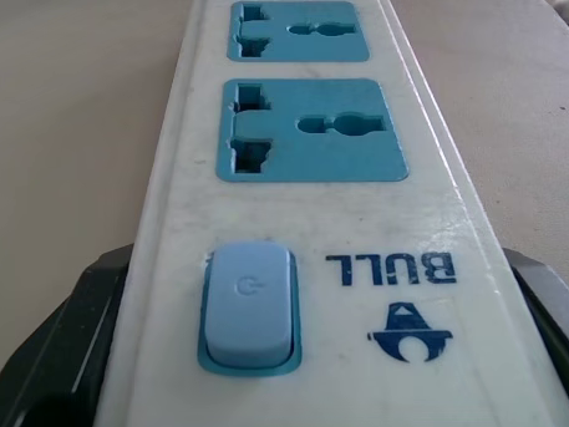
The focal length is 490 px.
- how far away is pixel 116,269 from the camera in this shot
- 7.7 cm.
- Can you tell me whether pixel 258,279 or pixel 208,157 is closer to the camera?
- Looks like pixel 258,279.
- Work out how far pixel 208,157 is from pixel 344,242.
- Around 3.0 cm, point to point.
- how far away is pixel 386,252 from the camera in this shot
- Depth: 7.2 cm.
